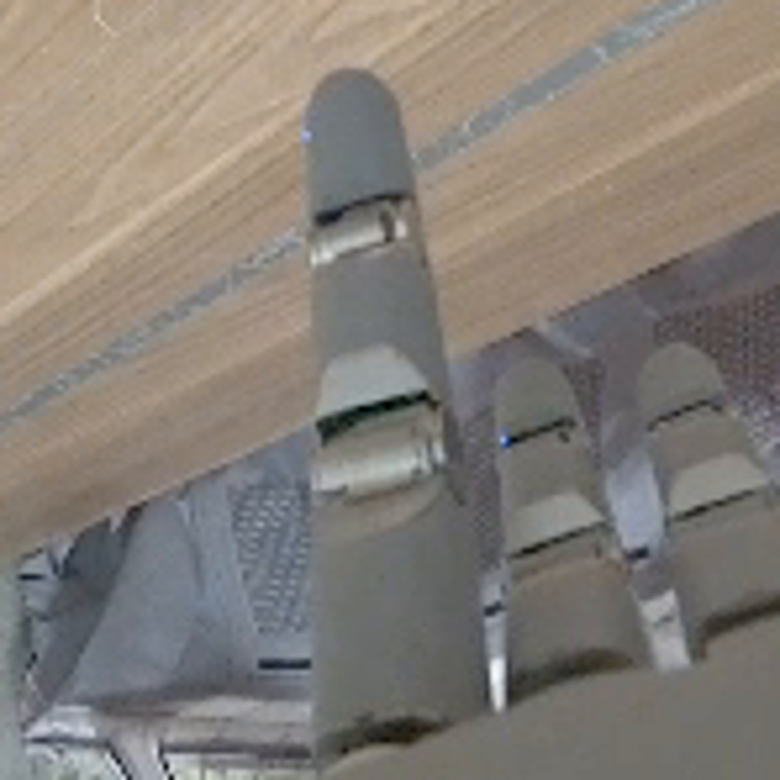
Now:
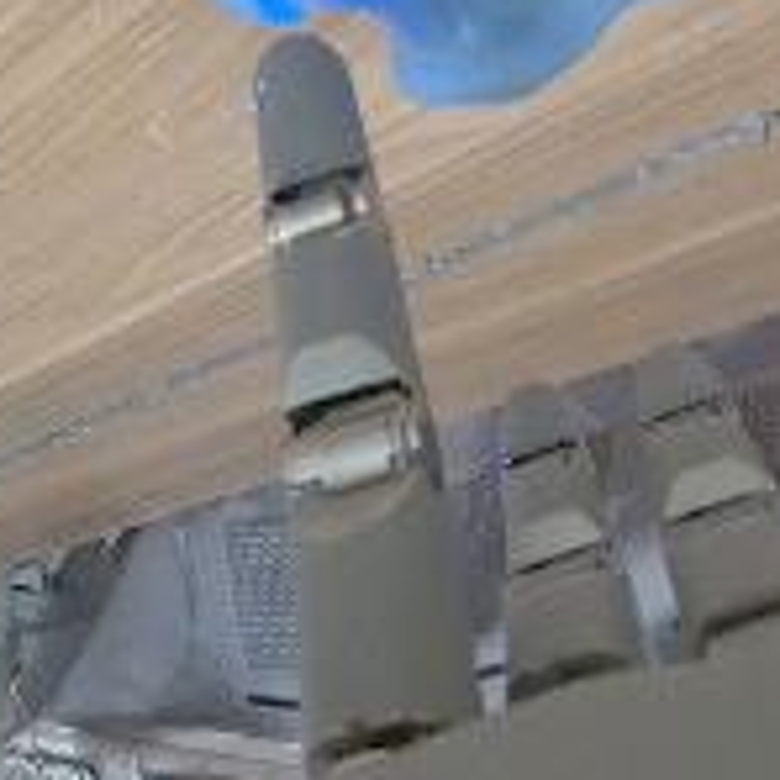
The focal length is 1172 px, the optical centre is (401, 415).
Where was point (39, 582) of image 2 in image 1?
[48, 570]
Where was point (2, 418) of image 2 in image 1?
out of view
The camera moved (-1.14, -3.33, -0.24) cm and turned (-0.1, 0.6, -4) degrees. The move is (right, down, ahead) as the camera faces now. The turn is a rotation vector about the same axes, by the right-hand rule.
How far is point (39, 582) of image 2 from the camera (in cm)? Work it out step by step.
Same point in image 1: (48, 570)
Lens distortion: small, but non-square pixels can throw off triangulation
Depth ≈ 104.5 cm
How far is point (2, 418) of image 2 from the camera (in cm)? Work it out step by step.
Same point in image 1: out of view, so can't triangulate
Depth ≈ 56.3 cm
